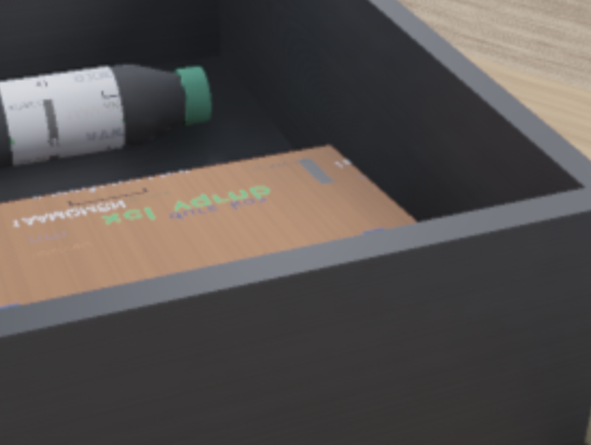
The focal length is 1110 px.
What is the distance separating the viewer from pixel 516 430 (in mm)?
382

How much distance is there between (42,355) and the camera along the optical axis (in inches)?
11.43

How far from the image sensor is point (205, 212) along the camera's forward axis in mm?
422

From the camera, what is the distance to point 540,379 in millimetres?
372

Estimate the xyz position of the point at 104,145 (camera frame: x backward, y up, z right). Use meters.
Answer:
(-0.585, 0.040, -0.100)

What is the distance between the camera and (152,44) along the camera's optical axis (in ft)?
2.247

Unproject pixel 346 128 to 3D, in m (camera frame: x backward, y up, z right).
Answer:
(-0.529, 0.045, 0.024)

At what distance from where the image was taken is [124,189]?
0.444 metres

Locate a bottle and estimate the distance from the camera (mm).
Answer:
(83, 113), 570 mm

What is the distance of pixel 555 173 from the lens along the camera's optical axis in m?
0.365

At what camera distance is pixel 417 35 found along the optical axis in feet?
1.466
